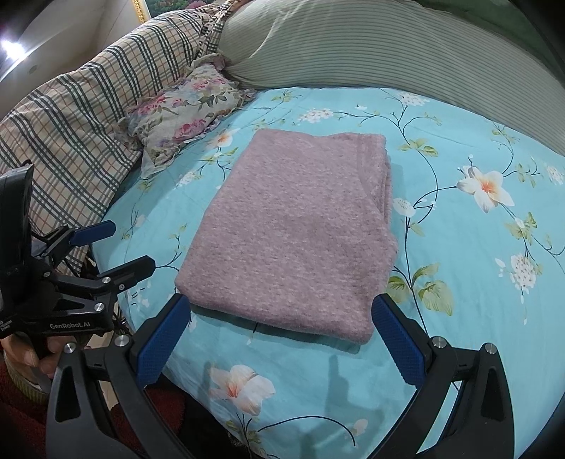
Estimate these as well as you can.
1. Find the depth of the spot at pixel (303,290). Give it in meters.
Approx. 0.184 m
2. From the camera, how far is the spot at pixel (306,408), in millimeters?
Approx. 141 mm
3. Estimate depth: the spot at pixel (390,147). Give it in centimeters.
Approx. 32.5 cm
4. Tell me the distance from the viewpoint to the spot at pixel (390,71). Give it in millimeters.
Approx. 376 mm
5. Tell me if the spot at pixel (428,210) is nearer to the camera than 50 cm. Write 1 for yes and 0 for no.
1
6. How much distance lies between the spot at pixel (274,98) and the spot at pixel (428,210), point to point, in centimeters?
Approx. 52.4 cm
